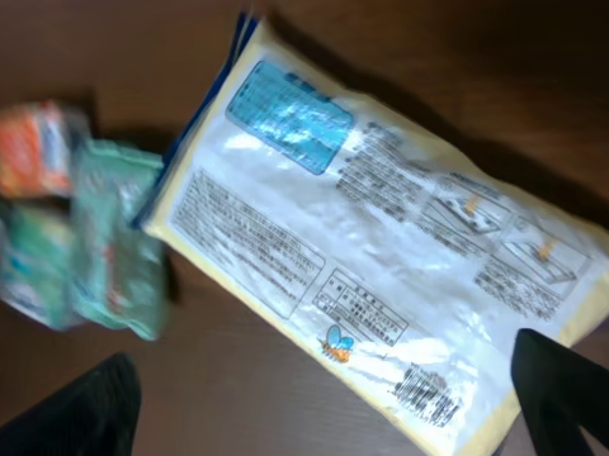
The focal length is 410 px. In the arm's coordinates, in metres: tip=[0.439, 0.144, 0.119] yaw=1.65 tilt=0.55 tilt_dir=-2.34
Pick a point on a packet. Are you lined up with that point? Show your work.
Packet: at (393, 255)
Spot straight below the gripper: (392, 302)
Gap right in the image ≈ 0.001 m
Gap up in the image ≈ 0.020 m
Image right, in the arm's axes = (cos(yaw), sin(yaw)) = (cos(1.65), sin(1.65)) = (-0.079, 0.997)
Image up, in the arm's axes = (-sin(yaw), cos(yaw)) = (-0.997, -0.079)
Move = gap right * image right + gap up * image up = 0.001 * (-0.079, 0.997) + 0.020 * (-0.997, -0.079) = (-0.020, -0.001) m
New position = tip + move = (0.439, 0.144) + (-0.020, -0.001) = (0.419, 0.143) m
Length of the move = sqrt((-0.020)^2 + (-0.001)^2) = 0.02002 m
Lined up (within 0.02 m)? 0.02002 >= 0.02, so no
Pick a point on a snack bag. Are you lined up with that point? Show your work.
Snack bag: at (34, 131)
Spot straight below the gripper: (392, 302)
Gap right in the image ≈ -0.233 m
Gap up in the image ≈ 0.093 m
Image right, in the arm's axes = (cos(yaw), sin(yaw)) = (cos(1.65), sin(1.65)) = (-0.079, 0.997)
Image up, in the arm's axes = (-sin(yaw), cos(yaw)) = (-0.997, -0.079)
Move = gap right * image right + gap up * image up = -0.233 * (-0.079, 0.997) + 0.093 * (-0.997, -0.079) = (-0.074, -0.240) m
New position = tip + move = (0.439, 0.144) + (-0.074, -0.240) = (0.365, -0.096) m
Length of the move = sqrt((-0.074)^2 + (-0.240)^2) = 0.251 m
Lined up (within 0.02 m)? 0.251 >= 0.02, so no
